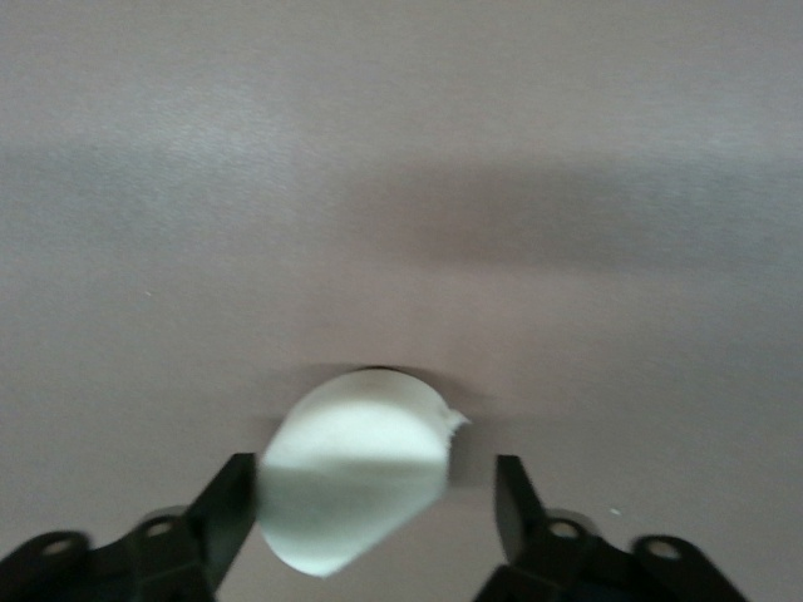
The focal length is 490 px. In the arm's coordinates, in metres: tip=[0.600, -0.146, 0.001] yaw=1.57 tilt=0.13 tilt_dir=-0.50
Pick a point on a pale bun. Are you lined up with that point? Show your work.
Pale bun: at (358, 470)
Where the gripper would land: (374, 490)
Error right in the picture: about 0.001 m
Error up in the picture: about 0.026 m
Picture right, in the arm's axes = (cos(yaw), sin(yaw)) = (cos(1.57), sin(1.57)) = (0.001, 1.000)
Picture up, in the arm's axes = (-sin(yaw), cos(yaw)) = (-1.000, 0.001)
Move = error right * picture right + error up * picture up = 0.001 * (0.001, 1.000) + 0.026 * (-1.000, 0.001) = (-0.026, 0.001) m
Goal = tip + move = (0.600, -0.146) + (-0.026, 0.001) = (0.574, -0.145) m
Length of the move = sqrt((-0.026)^2 + 0.001^2) = 0.026 m
Lined up (within 0.02 m)? 0.026 >= 0.02, so no
